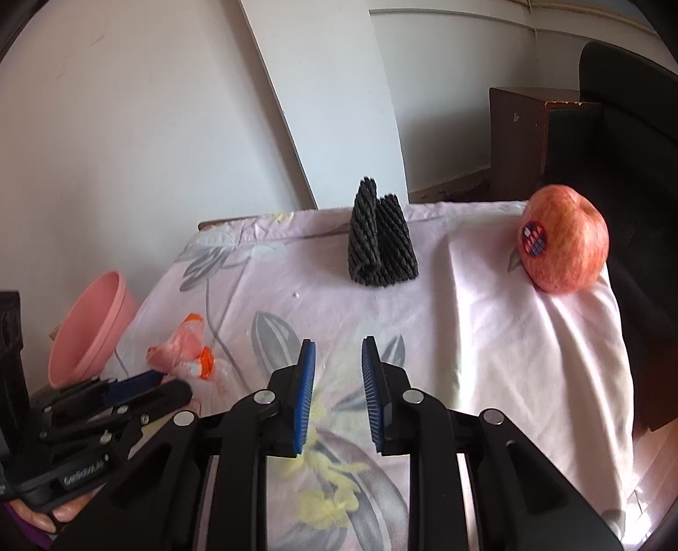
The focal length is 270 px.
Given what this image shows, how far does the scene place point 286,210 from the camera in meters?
0.807

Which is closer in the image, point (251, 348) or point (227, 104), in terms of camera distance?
point (251, 348)

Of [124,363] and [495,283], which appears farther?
[124,363]

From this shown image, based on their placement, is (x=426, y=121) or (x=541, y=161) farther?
(x=426, y=121)

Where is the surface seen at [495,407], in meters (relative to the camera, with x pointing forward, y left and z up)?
(0.128, -0.095, -0.080)

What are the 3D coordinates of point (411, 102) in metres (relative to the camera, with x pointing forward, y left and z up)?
(0.803, -0.265, 0.630)

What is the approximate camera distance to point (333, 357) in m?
0.185

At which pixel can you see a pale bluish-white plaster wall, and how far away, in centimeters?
(140, 121), 47.1 centimeters

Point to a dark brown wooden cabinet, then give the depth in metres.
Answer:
(517, 138), 0.493 metres

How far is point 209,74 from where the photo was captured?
473mm

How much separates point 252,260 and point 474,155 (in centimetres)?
115.6

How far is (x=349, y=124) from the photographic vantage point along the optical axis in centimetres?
58.6

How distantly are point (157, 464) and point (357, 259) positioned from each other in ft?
0.578

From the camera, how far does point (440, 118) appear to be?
87.2cm

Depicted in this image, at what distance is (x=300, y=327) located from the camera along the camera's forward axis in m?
0.211

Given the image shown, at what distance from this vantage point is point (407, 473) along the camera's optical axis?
0.117m

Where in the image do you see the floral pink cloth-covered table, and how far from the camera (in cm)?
[489,339], 15.9 cm

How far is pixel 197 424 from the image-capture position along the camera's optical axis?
0.062m

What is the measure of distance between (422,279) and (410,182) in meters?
0.936

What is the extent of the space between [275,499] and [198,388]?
89 mm

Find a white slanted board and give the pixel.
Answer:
[336,99]
